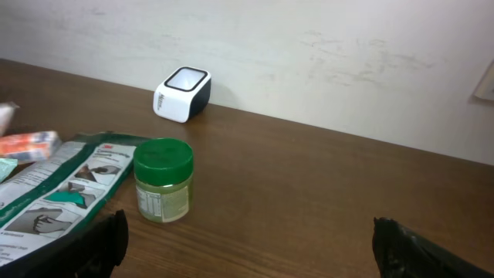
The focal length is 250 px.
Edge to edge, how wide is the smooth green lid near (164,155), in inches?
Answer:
around 2.4 inches
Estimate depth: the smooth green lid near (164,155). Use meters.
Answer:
around 0.280 meters
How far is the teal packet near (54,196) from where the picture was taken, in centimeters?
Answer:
around 29.4 centimeters
